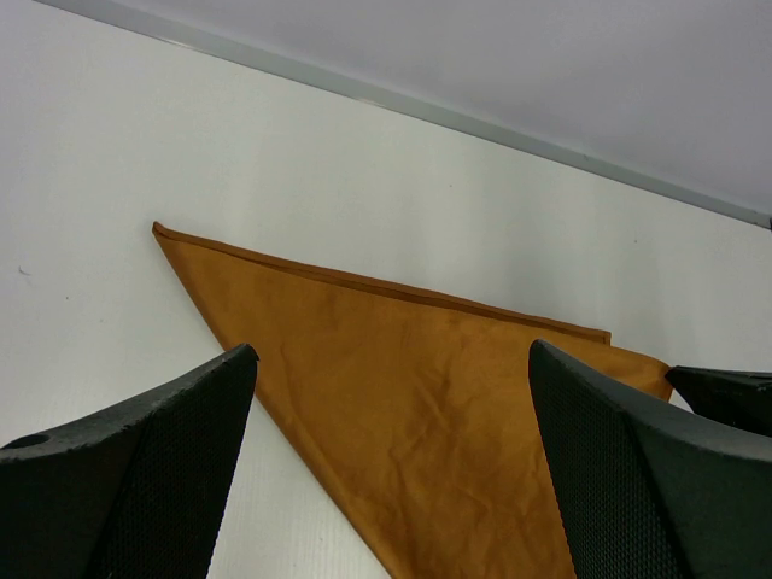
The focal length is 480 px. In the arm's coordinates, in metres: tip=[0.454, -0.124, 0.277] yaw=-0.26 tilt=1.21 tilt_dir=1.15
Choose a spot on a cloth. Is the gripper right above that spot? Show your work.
Cloth: at (392, 385)
Spot straight below the gripper: (266, 403)
Gap right in the picture: about 0.110 m
Gap up in the picture: about 0.019 m
Picture right, in the arm's axes = (cos(yaw), sin(yaw)) = (cos(-0.26), sin(-0.26)) = (0.966, -0.257)
Picture up, in the arm's axes = (-sin(yaw), cos(yaw)) = (0.257, 0.966)
Move = gap right * picture right + gap up * picture up = 0.110 * (0.966, -0.257) + 0.019 * (0.257, 0.966) = (0.111, -0.010) m
Goal = tip + move = (0.454, -0.124) + (0.111, -0.010) = (0.565, -0.134) m
Distance to move = sqrt(0.111^2 + (-0.010)^2) = 0.111 m
Lined up (within 0.02 m)? 0.111 >= 0.02, so no
